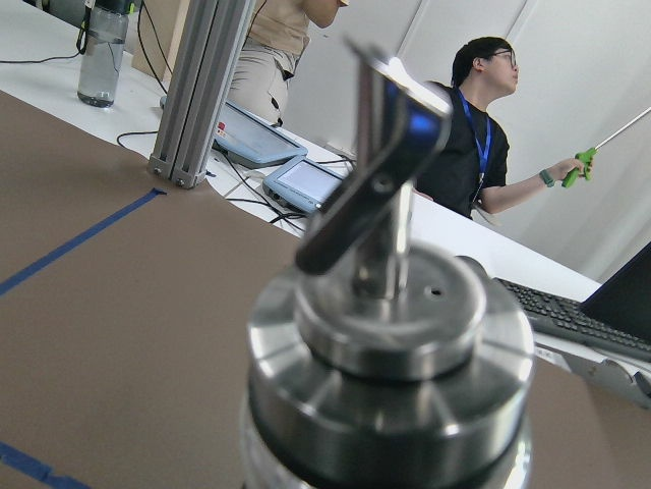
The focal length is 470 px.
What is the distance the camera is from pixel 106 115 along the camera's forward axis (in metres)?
0.94

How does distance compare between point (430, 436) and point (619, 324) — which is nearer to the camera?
point (430, 436)

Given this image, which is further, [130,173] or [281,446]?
[130,173]

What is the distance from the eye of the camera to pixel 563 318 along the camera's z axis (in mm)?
967

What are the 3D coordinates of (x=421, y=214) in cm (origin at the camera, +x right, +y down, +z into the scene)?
(23.8, -7.1, 118.0)

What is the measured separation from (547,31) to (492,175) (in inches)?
36.22

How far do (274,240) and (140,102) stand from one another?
664 millimetres

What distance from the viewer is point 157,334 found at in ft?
1.33

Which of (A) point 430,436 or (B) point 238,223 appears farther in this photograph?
(B) point 238,223

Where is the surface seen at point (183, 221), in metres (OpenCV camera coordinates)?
(-0.170, -0.025, 0.560)

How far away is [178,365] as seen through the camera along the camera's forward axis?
39.0 centimetres

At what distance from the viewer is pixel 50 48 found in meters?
1.11

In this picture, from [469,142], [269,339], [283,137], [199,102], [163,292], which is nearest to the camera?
[269,339]

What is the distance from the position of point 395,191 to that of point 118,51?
977mm

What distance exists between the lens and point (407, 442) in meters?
0.12

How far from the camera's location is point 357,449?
0.13 m

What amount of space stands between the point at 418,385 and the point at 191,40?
0.51 m

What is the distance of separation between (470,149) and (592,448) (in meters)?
1.32

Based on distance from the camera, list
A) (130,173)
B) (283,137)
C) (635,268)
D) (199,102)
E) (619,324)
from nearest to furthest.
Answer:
1. (199,102)
2. (130,173)
3. (635,268)
4. (619,324)
5. (283,137)

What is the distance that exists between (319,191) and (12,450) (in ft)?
2.48

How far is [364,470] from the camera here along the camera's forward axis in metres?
0.13

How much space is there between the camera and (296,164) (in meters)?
1.05

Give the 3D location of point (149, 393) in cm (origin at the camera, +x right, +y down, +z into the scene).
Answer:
(-13.5, 11.5, 35.7)
